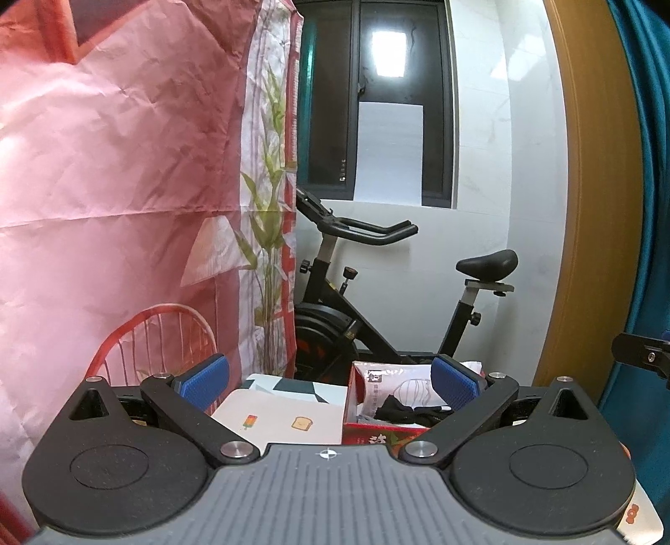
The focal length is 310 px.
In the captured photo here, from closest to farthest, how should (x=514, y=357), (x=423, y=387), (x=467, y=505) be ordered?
(x=467, y=505), (x=423, y=387), (x=514, y=357)

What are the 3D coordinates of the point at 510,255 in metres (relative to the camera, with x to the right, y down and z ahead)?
(0.648, -0.100, 0.992)

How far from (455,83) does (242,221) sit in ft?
4.105

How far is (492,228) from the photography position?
4.286 feet

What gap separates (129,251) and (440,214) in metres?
1.284

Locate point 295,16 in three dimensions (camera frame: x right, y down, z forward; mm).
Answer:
(-123, -958, 814)

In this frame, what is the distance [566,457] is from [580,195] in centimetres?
96.2

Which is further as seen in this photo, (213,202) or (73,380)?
(213,202)

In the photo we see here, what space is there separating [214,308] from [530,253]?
3.715 feet

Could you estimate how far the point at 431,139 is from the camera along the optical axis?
55.43 inches

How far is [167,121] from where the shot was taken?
388 millimetres

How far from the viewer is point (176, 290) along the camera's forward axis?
487mm

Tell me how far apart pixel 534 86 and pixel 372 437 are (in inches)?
52.92

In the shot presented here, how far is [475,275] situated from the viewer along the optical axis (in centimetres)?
108.1

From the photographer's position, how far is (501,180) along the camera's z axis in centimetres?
124.7

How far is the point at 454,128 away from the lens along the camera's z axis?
1.280 meters

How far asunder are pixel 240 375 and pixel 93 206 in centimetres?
60.0

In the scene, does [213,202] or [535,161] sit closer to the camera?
[213,202]

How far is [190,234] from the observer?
1.669 ft

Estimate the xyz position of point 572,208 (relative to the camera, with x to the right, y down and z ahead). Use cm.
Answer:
(72.1, -22.2, 70.5)

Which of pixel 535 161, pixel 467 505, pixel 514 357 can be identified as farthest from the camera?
pixel 514 357

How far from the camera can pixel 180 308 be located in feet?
1.643

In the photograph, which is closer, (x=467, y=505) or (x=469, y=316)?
(x=467, y=505)
